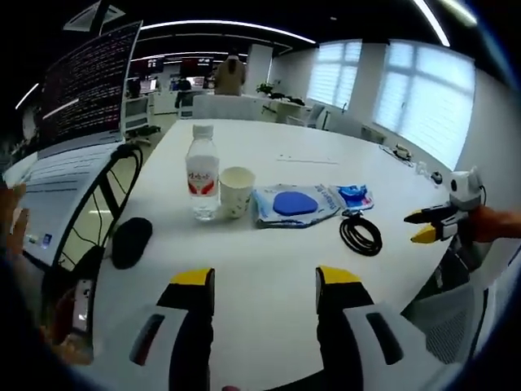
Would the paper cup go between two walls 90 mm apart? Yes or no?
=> yes
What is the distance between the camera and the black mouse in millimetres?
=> Depth: 209 mm.
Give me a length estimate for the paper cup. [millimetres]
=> That's around 95 mm.
